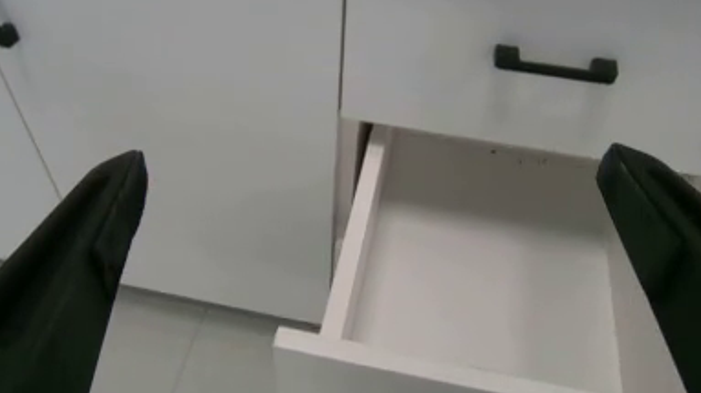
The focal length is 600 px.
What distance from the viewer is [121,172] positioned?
0.116 meters

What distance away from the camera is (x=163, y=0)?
1.839 ft

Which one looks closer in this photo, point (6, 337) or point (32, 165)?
point (6, 337)

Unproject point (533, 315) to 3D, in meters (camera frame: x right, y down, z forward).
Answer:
(0.207, 0.135, 0.681)

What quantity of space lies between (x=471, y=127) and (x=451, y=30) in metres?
0.109

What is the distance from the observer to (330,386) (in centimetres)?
46.5

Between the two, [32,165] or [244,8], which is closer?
[244,8]

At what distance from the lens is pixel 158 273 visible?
910 mm

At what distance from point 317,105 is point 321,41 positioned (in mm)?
76

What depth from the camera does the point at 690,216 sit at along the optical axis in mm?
110

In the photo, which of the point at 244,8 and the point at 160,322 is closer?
the point at 244,8

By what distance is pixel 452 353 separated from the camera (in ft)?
2.106

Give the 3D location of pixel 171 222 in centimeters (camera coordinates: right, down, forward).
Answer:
(-24.4, 3.5, 80.9)

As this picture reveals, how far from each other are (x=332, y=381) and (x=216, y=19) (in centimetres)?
34.5

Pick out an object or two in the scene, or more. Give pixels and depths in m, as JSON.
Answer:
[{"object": "open drawer", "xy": [485, 264], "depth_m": 0.721}]

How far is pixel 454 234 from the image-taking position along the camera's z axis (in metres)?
0.746

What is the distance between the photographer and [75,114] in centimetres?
69.6

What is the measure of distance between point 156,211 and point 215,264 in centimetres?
11.9
